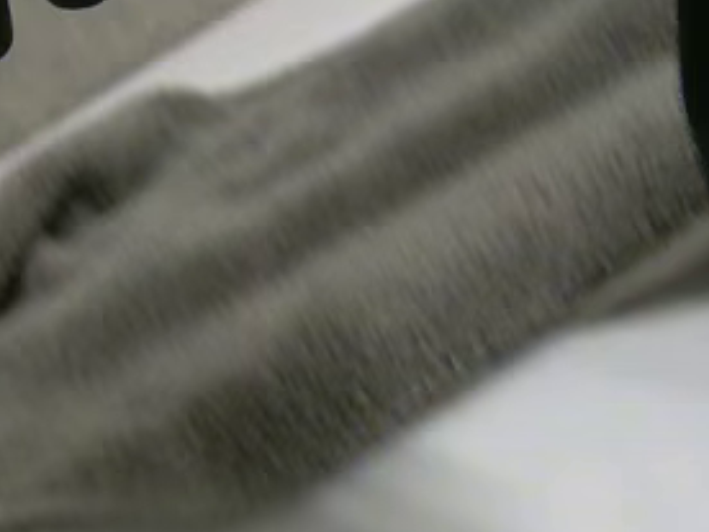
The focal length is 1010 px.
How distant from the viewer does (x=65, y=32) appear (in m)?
0.604

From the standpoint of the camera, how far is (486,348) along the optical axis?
0.712 ft

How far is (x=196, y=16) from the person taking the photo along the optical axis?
659 mm

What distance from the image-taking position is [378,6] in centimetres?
56.1
